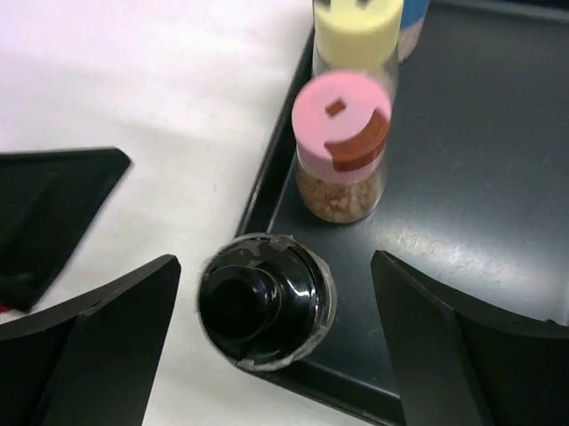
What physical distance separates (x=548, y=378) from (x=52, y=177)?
17.8 centimetres

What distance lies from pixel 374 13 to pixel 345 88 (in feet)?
0.145

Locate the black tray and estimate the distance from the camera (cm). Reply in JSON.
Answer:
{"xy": [480, 177], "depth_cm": 25.2}

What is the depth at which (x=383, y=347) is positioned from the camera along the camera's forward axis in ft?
0.773

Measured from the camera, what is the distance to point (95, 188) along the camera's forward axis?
16.3 cm

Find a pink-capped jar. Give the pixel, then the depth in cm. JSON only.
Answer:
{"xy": [342, 133], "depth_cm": 16.2}

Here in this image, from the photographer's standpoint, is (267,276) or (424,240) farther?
(424,240)

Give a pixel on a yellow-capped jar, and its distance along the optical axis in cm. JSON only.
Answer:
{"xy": [357, 27], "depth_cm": 17.3}

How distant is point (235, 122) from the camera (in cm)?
29.4

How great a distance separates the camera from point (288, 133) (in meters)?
0.265

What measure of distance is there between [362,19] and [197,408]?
0.877ft

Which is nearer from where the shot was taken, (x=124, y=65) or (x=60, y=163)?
(x=60, y=163)

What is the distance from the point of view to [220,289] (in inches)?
5.06

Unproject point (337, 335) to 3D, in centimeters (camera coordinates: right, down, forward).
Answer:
(3.6, 8.3, 24.2)

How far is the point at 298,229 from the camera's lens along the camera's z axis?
26.4cm

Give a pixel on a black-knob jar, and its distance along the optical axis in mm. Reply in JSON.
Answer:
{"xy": [264, 311], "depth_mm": 126}

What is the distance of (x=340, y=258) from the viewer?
0.833 feet

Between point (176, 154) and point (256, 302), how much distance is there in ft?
0.677

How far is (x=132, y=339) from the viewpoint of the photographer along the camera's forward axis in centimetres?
10.5

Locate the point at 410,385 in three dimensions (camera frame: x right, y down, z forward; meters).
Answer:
(0.037, 0.051, 0.104)

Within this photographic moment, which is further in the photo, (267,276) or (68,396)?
(267,276)
